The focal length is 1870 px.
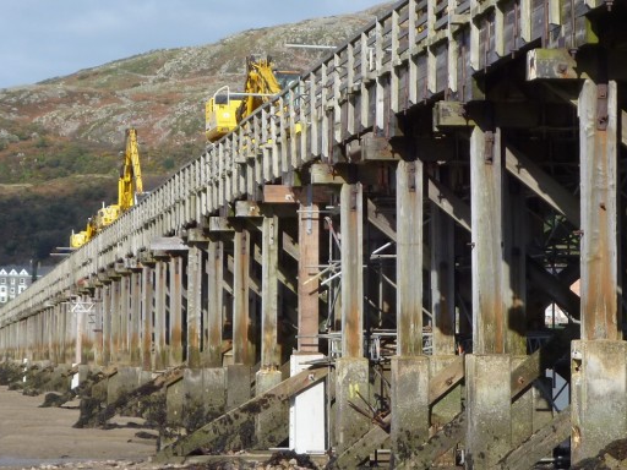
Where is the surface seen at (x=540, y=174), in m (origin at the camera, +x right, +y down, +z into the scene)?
(2.35, -0.63, 19.25)

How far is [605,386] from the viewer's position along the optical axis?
50.2ft

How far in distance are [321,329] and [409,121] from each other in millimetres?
12808

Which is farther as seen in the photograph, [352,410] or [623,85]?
[352,410]

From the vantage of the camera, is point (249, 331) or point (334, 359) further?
point (249, 331)

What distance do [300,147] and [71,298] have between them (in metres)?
45.8

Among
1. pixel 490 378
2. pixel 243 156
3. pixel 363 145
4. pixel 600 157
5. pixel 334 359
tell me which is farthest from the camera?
pixel 243 156

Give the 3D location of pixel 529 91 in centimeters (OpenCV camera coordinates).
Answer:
(230, -153, 1984)

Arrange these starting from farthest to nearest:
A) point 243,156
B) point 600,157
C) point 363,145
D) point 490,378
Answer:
point 243,156 > point 363,145 > point 490,378 > point 600,157

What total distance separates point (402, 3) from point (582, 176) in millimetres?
7531

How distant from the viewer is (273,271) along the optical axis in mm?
31547

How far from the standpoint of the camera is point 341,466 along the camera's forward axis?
2356 centimetres

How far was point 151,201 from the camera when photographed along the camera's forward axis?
165 feet

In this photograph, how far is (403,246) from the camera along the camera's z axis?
22.9 metres

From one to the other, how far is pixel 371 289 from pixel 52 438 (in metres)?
7.91

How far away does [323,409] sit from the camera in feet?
90.4

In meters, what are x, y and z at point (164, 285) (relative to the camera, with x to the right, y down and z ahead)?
(-3.72, 1.27, 47.17)

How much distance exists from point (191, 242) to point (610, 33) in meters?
25.3

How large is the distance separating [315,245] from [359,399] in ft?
14.8

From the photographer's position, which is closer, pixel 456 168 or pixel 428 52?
pixel 428 52

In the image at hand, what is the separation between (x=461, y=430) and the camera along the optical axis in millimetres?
21223

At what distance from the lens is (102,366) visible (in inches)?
2329

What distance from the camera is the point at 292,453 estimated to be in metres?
27.4
